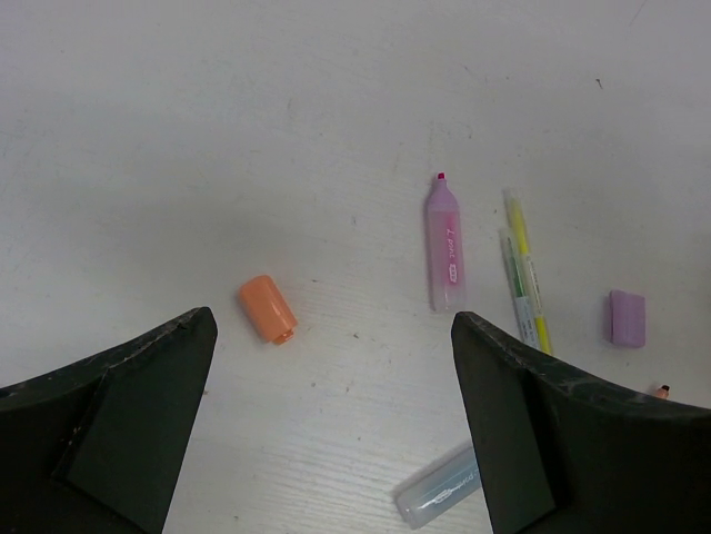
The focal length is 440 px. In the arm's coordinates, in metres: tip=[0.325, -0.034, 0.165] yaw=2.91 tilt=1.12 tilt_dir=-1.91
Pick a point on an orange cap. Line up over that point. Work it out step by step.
Orange cap: pixel (270, 314)
Going straight down, the gripper lands at: (290, 345)
Error right in the image ≈ -0.015 m
Error up in the image ≈ 0.018 m
Image right, in the arm's axes = (cos(yaw), sin(yaw)) = (cos(2.91), sin(2.91)) = (-0.973, 0.230)
Image up, in the arm's axes = (-sin(yaw), cos(yaw)) = (-0.230, -0.973)
Move = error right × image right + error up × image up = -0.015 × (-0.973, 0.230) + 0.018 × (-0.230, -0.973) = (0.010, -0.021) m
Target = tip + move = (0.325, -0.034) + (0.010, -0.021) = (0.335, -0.055) m
Distance to move = √(0.010² + (-0.021)²) = 0.023 m
Lined up to begin with (within 0.02 m)? 0.023 ≥ 0.02, so no
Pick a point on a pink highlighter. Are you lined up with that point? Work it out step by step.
Pink highlighter: pixel (448, 280)
Going straight down, the gripper lands at: (290, 345)
Error right in the image ≈ 0.107 m
Error up in the image ≈ 0.046 m
Image right, in the arm's axes = (cos(yaw), sin(yaw)) = (cos(2.91), sin(2.91)) = (-0.973, 0.230)
Image up, in the arm's axes = (-sin(yaw), cos(yaw)) = (-0.230, -0.973)
Move = error right × image right + error up × image up = 0.107 × (-0.973, 0.230) + 0.046 × (-0.230, -0.973) = (-0.115, -0.020) m
Target = tip + move = (0.325, -0.034) + (-0.115, -0.020) = (0.210, -0.054) m
Distance to move = √((-0.115)² + (-0.020)²) = 0.117 m
Lined up (within 0.02 m)? 0.117 ≥ 0.02, so no
